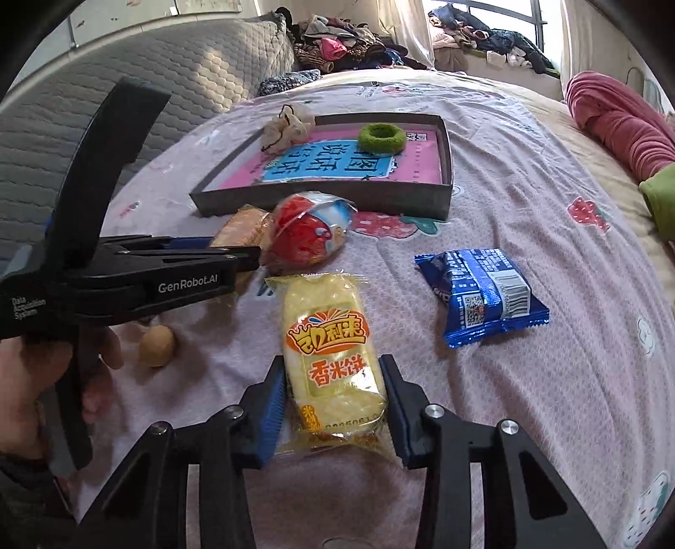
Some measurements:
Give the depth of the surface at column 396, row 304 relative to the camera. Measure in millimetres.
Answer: 154 mm
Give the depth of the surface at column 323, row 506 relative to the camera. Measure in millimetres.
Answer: 90 mm
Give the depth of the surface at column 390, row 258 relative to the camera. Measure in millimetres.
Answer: 181 mm
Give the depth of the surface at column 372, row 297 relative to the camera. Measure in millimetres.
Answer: 161 mm
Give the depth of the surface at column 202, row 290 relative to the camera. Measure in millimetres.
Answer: 107 mm
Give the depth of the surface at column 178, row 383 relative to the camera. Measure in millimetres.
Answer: 143 mm
